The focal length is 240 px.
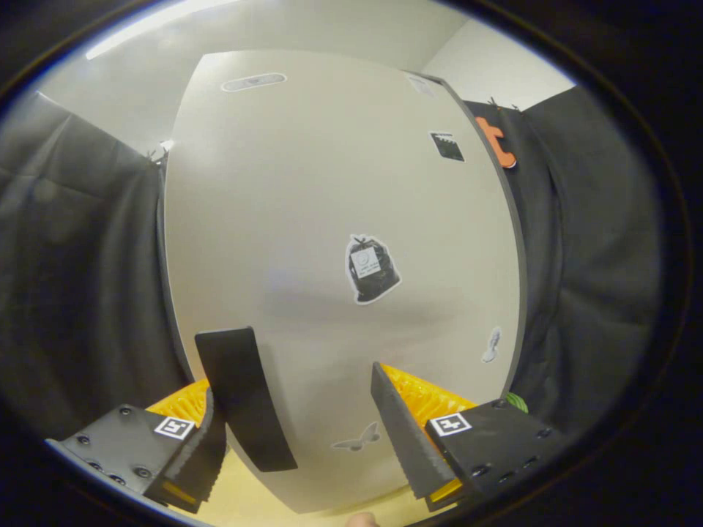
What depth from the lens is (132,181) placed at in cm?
57.7

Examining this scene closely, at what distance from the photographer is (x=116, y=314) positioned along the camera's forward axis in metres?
0.438

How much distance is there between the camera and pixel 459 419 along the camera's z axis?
0.216 ft

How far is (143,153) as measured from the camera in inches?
26.44

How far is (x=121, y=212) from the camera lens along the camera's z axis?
1.702 ft

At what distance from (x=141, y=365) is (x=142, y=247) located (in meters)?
0.483

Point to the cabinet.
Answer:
(271, 215)

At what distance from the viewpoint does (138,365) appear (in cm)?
45.4

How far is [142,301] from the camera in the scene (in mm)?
569

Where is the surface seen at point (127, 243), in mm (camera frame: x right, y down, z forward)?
(-746, -92, 547)

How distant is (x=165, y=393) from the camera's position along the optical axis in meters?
0.509

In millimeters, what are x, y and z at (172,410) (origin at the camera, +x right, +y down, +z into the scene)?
(-78, 77, 65)

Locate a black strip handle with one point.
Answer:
(242,395)
